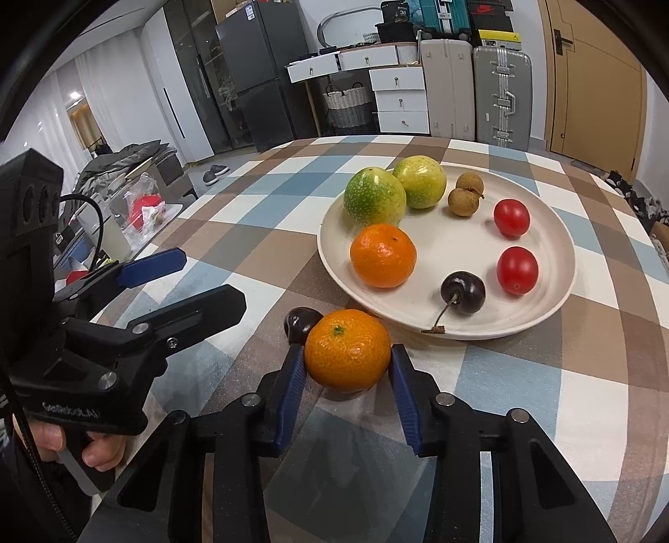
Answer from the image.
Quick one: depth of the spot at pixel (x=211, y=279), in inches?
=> Approximately 8.6 inches.
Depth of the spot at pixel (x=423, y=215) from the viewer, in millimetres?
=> Approximately 214 millimetres.
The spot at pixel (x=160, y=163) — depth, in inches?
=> Approximately 46.6 inches.
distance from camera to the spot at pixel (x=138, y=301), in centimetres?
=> Approximately 22.5 centimetres.
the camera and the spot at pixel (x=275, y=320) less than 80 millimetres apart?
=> No.
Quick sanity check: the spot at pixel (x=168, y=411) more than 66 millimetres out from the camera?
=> Yes.
